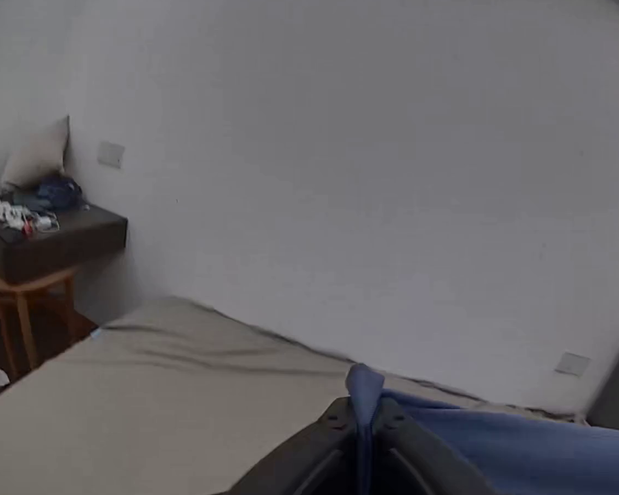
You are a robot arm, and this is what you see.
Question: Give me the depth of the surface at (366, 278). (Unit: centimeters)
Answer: 103.9 centimetres

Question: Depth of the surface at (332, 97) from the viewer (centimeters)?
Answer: 95.5 centimetres

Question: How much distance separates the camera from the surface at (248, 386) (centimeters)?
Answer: 84.9 centimetres

